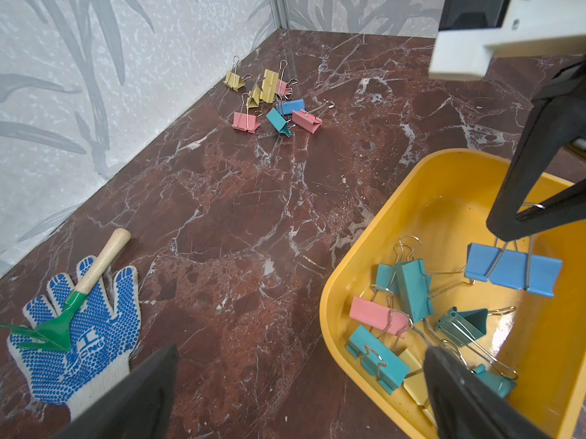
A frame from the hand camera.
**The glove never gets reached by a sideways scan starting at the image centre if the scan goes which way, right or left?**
right

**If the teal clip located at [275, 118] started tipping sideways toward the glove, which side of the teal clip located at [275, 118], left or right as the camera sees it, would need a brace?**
left

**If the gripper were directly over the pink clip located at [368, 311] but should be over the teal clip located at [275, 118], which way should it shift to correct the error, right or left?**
left

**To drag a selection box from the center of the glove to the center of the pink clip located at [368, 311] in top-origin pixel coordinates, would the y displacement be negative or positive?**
negative

